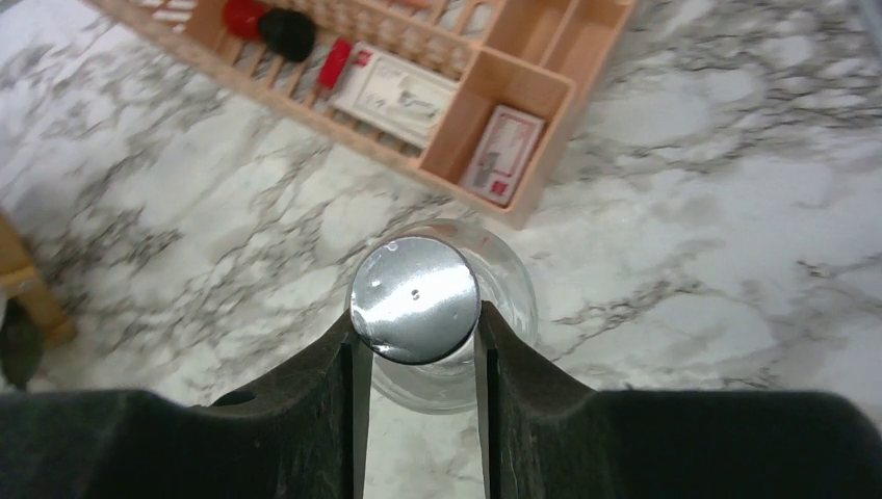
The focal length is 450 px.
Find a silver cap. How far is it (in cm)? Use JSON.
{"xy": [414, 296], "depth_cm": 11.1}
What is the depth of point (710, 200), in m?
0.311
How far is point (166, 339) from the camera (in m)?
0.414
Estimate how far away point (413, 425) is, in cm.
35.1
